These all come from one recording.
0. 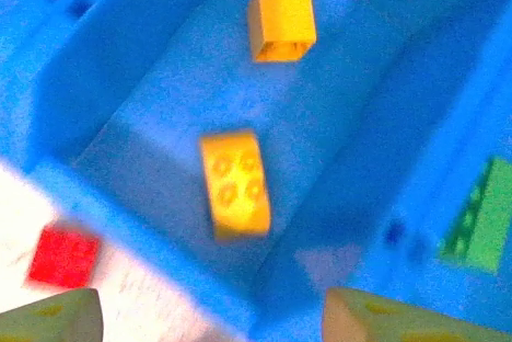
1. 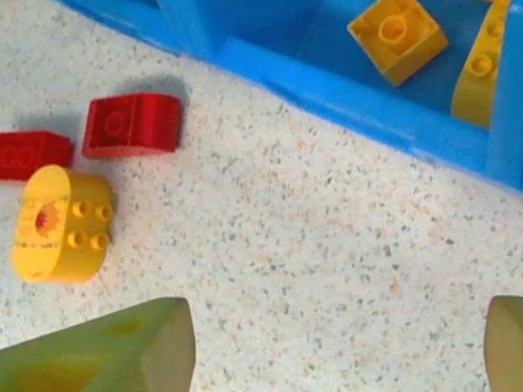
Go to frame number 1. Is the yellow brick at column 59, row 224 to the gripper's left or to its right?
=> left
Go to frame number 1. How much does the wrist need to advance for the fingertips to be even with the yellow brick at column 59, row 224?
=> 0.171 m
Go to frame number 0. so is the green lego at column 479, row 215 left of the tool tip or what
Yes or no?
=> no
